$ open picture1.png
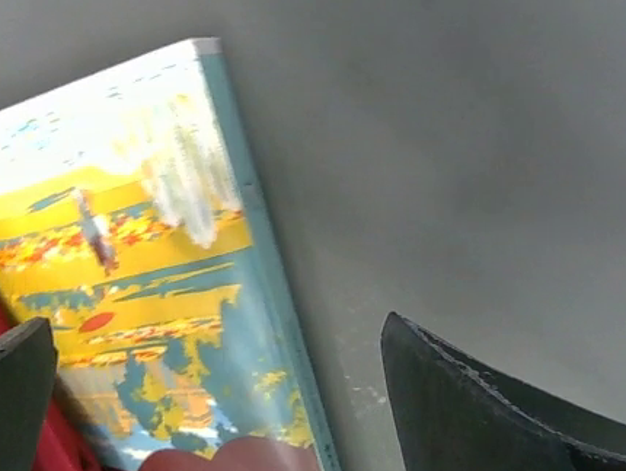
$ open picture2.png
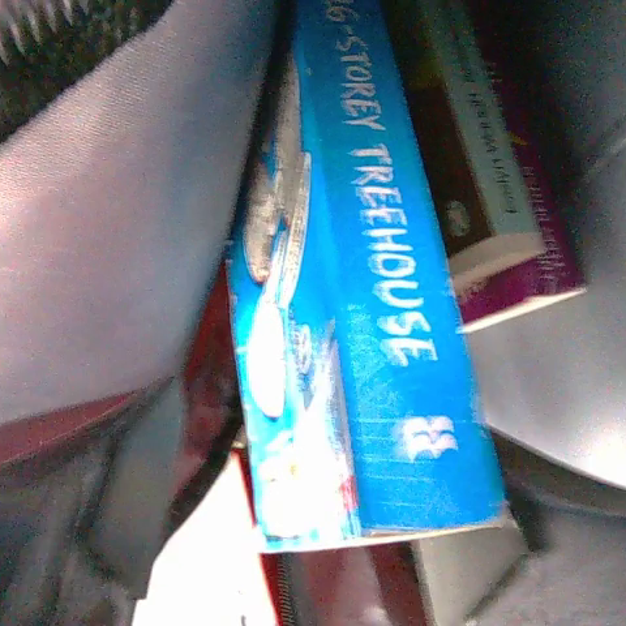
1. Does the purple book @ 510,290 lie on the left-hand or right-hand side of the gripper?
Right
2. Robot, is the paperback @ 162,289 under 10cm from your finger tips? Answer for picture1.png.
Yes
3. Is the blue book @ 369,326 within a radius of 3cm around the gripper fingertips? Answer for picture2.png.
No
